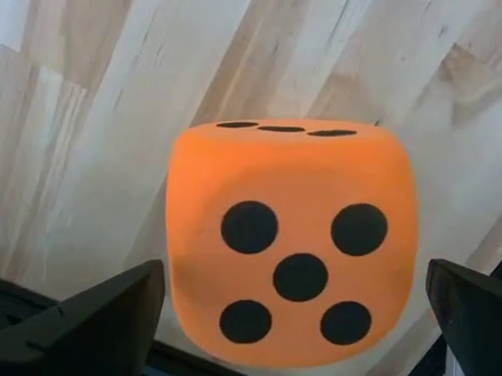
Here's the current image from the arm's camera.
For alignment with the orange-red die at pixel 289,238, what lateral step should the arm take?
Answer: Left by 0.3cm.
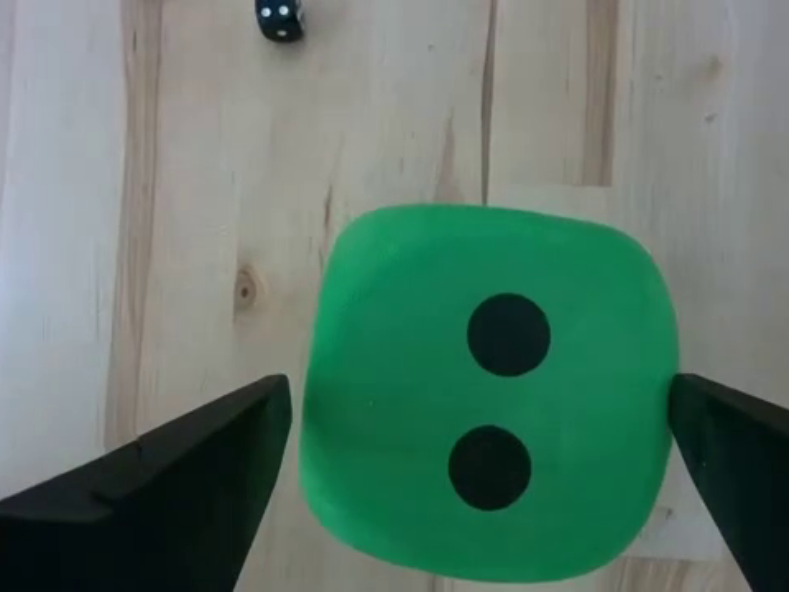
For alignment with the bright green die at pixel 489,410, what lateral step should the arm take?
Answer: Right by 0.1cm.
